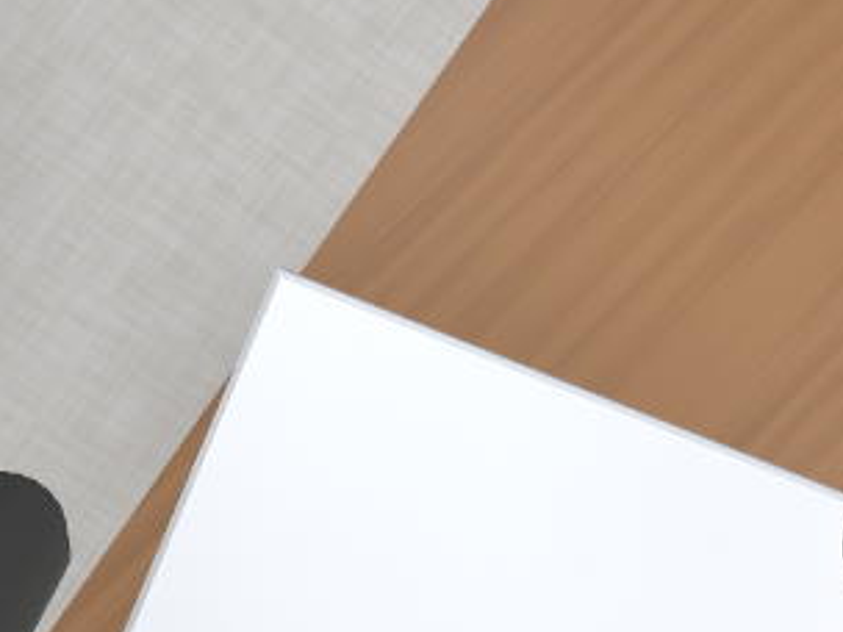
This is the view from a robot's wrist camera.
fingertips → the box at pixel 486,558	0.012 m
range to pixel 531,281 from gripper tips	0.090 m
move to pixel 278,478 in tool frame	0.020 m to the left; 0.001 m up; 0.007 m forward
